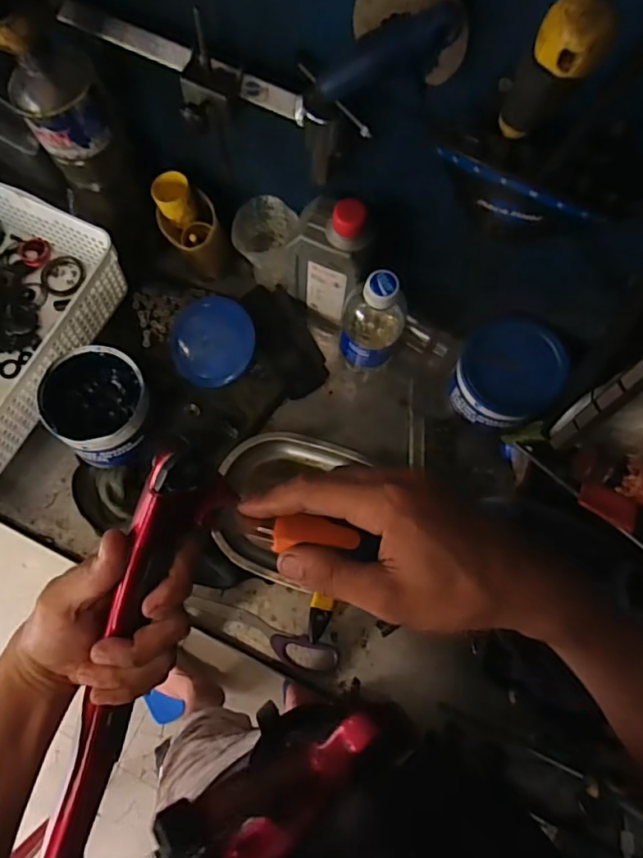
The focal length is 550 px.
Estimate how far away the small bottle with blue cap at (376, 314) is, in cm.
57.3
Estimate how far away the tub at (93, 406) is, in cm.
57.8
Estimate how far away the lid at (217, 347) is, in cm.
62.7
